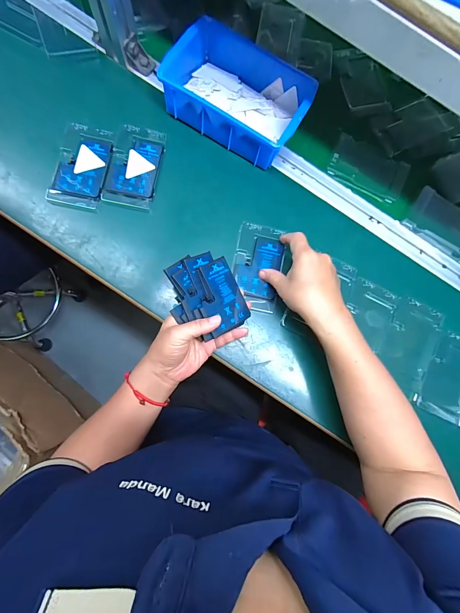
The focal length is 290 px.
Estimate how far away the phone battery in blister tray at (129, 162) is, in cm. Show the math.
Edge pixels: (143, 128), (124, 206)
Real size: about 12.1 cm
Size in pixels = sqrt((143 - 124)^2 + (206 - 128)^2) = 80 px
Distance = focal length * real size / size in pixels = 290 * 12.1 / 80 = 43.9 cm
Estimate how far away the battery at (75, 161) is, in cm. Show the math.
Edge pixels: (90, 126), (68, 206)
Real size: about 12.1 cm
Size in pixels = sqrt((90 - 68)^2 + (206 - 126)^2) = 83 px
Distance = focal length * real size / size in pixels = 290 * 12.1 / 83 = 42.3 cm
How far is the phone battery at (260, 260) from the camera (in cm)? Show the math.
Edge pixels: (264, 236), (251, 297)
Real size: about 9.1 cm
Size in pixels = sqrt((264 - 251)^2 + (297 - 236)^2) = 62 px
Distance = focal length * real size / size in pixels = 290 * 9.1 / 62 = 42.6 cm
